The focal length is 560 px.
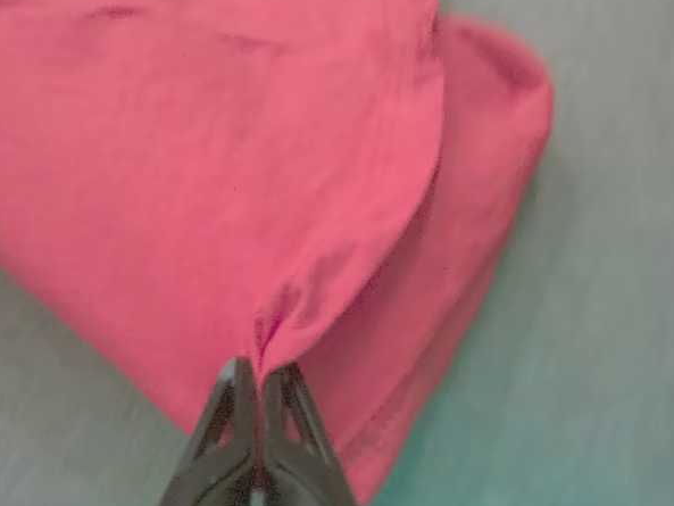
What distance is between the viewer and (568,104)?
0.198 meters

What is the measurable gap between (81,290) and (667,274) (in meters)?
0.150

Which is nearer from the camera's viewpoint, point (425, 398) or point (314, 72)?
point (425, 398)

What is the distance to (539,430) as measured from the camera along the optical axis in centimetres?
13.1

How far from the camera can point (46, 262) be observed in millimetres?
143

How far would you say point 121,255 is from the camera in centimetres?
14.5

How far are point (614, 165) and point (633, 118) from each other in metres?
0.022

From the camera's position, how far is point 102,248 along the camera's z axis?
0.480 ft

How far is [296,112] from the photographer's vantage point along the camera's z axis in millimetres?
188

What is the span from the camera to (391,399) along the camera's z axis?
128 mm

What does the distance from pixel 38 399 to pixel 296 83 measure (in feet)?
0.429

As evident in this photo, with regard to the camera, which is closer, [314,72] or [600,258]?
[600,258]

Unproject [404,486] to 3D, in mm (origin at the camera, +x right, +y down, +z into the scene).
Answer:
(15, 53, 125)

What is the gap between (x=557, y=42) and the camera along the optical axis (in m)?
0.220

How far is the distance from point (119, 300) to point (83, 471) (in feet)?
0.149

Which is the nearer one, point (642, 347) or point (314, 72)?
point (642, 347)

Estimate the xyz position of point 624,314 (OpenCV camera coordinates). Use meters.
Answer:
(0.070, 0.016, 0.148)

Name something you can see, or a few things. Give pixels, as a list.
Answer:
- red hem (274,318)
